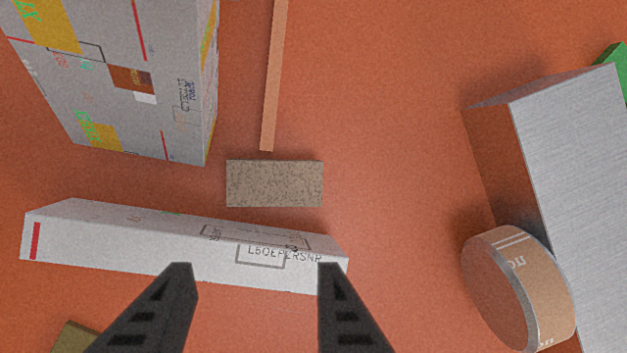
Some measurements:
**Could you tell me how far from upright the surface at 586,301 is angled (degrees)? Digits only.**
90

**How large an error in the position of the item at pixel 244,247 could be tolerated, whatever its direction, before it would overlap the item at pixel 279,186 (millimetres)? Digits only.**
14

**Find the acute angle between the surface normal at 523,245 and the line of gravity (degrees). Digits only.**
61

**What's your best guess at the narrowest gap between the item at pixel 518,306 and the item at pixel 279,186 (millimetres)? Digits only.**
111

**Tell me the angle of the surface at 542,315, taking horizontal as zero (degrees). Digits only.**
1

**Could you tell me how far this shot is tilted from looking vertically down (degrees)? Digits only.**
10

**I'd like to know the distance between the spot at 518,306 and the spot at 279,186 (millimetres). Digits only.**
172

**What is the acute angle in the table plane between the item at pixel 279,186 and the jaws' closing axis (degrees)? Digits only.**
1

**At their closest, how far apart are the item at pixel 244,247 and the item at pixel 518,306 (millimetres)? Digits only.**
96

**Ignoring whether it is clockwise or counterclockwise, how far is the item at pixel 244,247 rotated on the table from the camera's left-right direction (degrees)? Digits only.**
10

